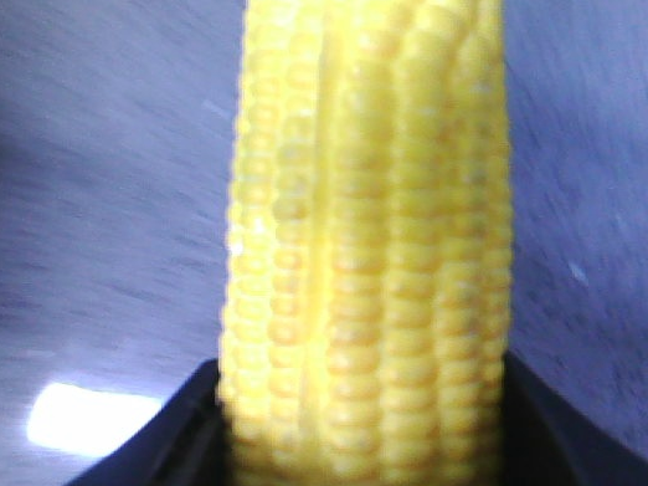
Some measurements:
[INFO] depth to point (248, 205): 8.7 centimetres
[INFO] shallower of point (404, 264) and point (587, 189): point (404, 264)
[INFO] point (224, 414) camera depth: 9.0 centimetres
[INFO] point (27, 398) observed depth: 24.8 centimetres
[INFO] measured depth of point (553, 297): 23.7 centimetres
